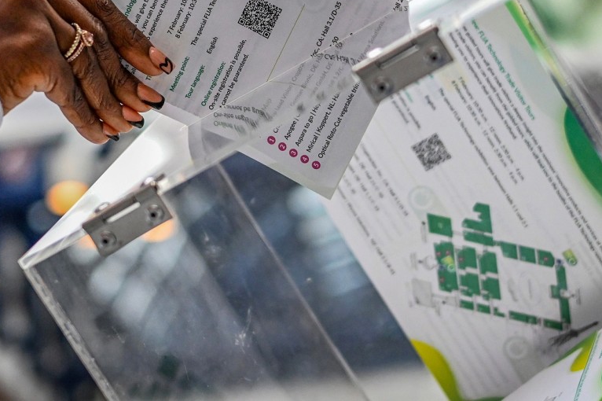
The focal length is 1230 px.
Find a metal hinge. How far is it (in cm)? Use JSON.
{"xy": [402, 63], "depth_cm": 68.7}
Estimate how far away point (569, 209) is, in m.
0.72
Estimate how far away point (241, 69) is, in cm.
74.2
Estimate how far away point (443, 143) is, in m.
0.74
